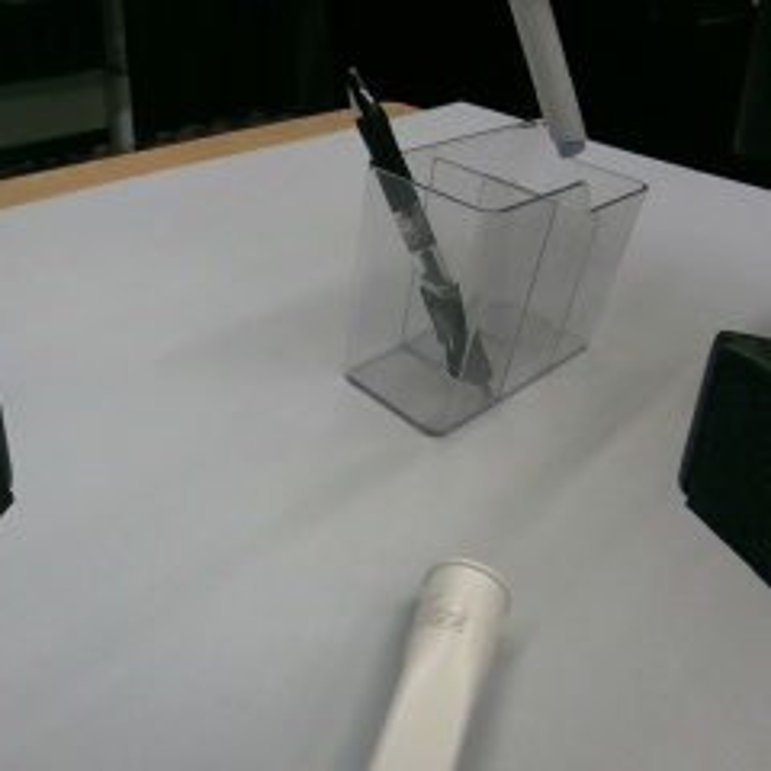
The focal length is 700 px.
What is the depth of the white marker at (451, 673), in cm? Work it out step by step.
True size ≈ 2.1 cm
Edges: (404, 659), (481, 682)
Size in pixels = √((481 - 404)² + (682 - 659)²) = 80 px
Distance = focal length · true size / size in pixels = 700 · 2.1 / 80 = 18.4 cm
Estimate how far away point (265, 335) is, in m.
0.356
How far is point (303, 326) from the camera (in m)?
0.365
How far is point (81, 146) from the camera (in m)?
1.958
